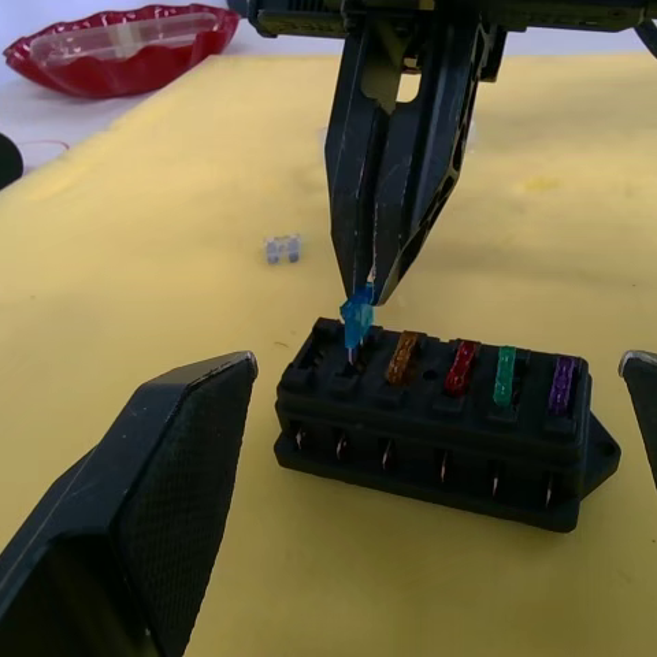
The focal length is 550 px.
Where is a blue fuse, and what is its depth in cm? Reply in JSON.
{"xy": [357, 322], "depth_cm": 16.6}
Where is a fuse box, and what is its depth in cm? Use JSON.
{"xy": [435, 431], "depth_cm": 14.6}
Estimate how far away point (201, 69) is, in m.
0.56
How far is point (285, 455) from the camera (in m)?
0.17
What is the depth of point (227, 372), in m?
0.09
